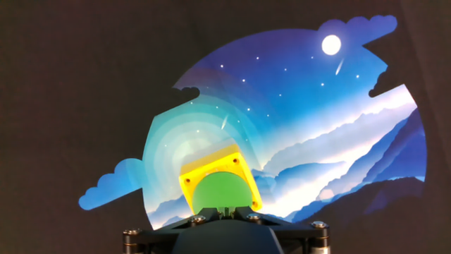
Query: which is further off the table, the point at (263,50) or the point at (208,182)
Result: The point at (208,182).
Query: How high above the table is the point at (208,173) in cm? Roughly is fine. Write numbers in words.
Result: Seven centimetres.
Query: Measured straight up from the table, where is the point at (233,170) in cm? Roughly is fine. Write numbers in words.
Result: Seven centimetres.
